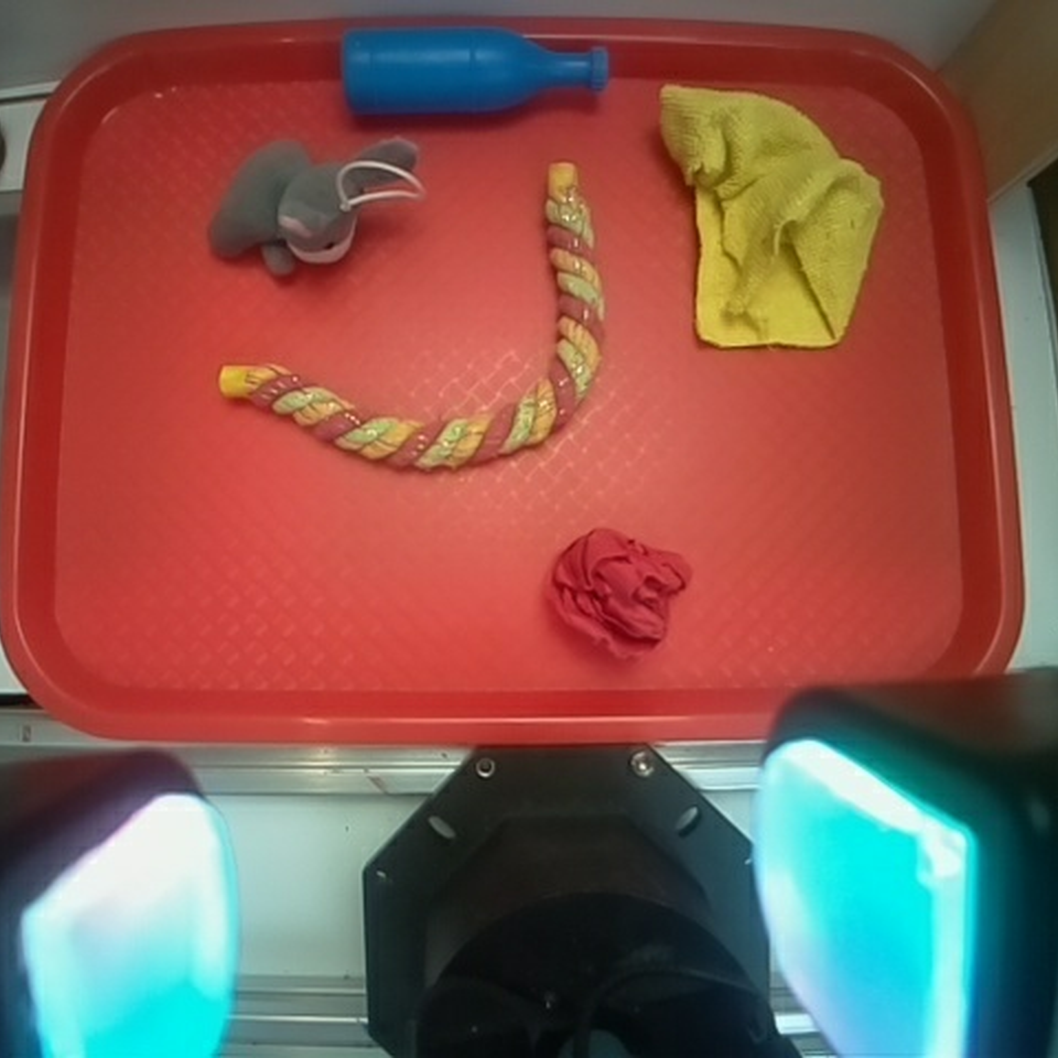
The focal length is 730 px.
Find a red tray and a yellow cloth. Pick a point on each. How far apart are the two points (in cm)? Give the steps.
Red tray: at (276, 607), depth: about 28.4 cm
Yellow cloth: at (781, 221), depth: about 27.1 cm
Gap in the image plane: about 24.4 cm
Depth gap = 28.4 - 27.1 = 1.3 cm
Total distance = sqrt(gap in the image plane^2 + depth gap^2) = sqrt(24.4^2 + 1.3^2) = 24.4 cm
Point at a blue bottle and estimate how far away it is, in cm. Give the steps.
Position in the image: (452, 67)
Edges: (342, 71), (609, 71)
Apparent size = 609 - 342 = 267 px
Physical size: about 10.5 cm
Distance = focal length * physical size / apparent size = 730 * 10.5 / 267 = 28.7 cm
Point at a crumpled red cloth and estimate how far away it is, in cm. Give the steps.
Position in the image: (616, 591)
Edges: (554, 565), (669, 615)
Apparent size = sqrt((669 - 554)^2 + (615 - 565)^2) = 125 px
Physical size: about 4.5 cm
Distance = focal length * physical size / apparent size = 730 * 4.5 / 125 = 26.3 cm
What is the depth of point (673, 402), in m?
0.29
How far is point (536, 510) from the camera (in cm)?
28.5
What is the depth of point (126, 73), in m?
0.29
